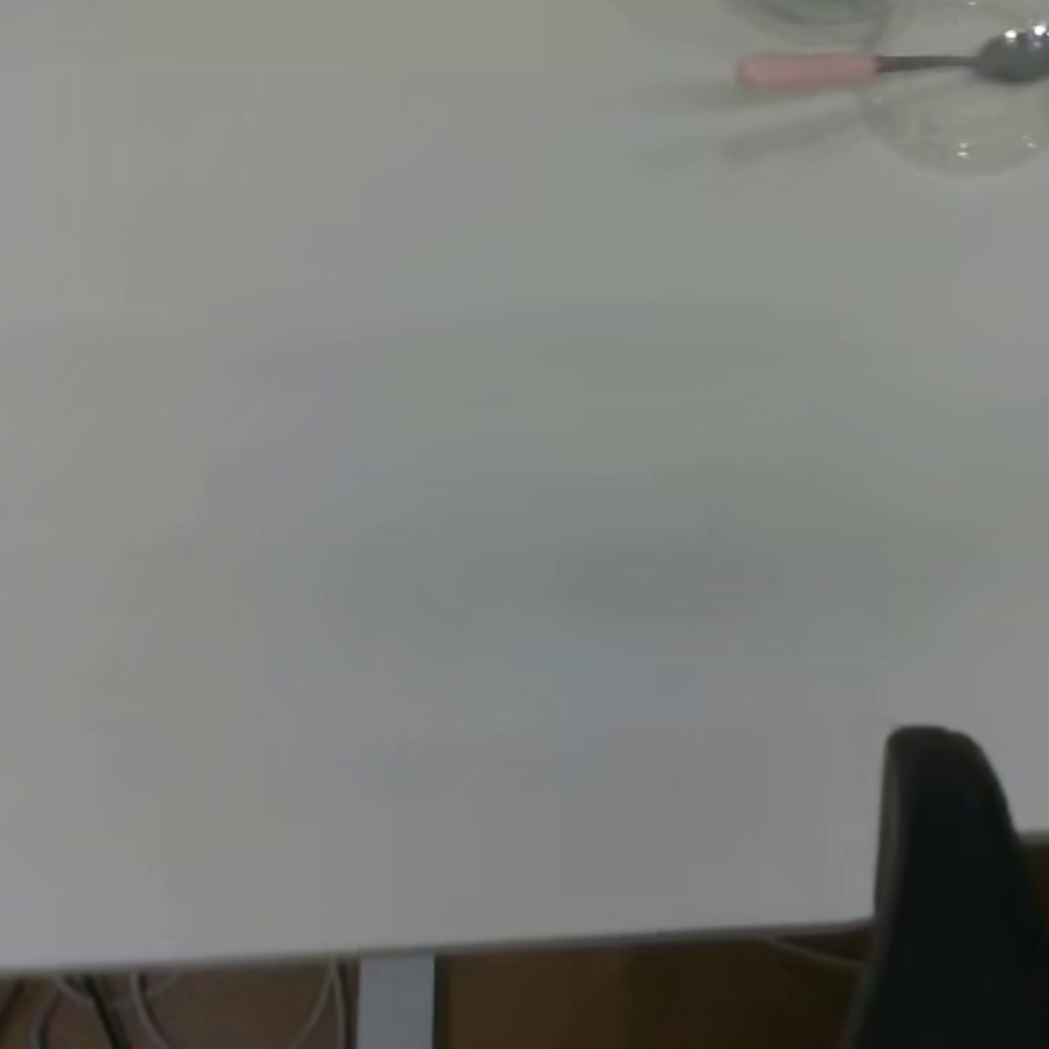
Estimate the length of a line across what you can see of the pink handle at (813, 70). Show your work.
Actual size ≈ 5.7 cm
Edge pixels: (735, 73), (876, 68)
Apparent size = √((876 − 735)² + (73 − 68)²) = 141 px
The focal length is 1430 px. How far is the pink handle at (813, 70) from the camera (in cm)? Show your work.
Depth = focal length × actual size / apparent size = 1430 × 5.7 / 141 = 57.8 cm
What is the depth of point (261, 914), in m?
0.443
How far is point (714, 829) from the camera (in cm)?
45.6
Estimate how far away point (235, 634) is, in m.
0.481
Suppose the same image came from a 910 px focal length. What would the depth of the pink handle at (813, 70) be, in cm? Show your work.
Depth = focal length × actual size / apparent size = 910 × 5.7 / 141 = 36.8 cm
